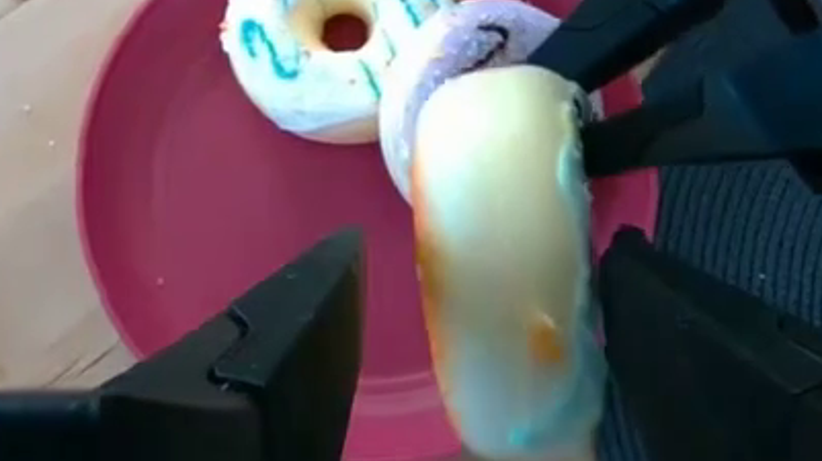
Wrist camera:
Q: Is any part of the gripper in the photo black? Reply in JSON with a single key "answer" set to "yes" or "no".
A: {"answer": "yes"}
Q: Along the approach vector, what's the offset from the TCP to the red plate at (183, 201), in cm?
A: 12.2 centimetres.
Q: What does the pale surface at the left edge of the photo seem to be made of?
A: It seems to be made of wood.
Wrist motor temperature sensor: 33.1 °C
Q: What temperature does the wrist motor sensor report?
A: The wrist motor sensor reports 33.1 °C.
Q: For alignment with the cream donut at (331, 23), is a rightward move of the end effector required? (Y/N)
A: N.
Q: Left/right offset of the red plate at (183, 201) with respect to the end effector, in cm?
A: 10.1 centimetres left.
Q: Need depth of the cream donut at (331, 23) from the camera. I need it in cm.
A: 24.4 centimetres.
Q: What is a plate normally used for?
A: A plate is normally used for holding or serving food.
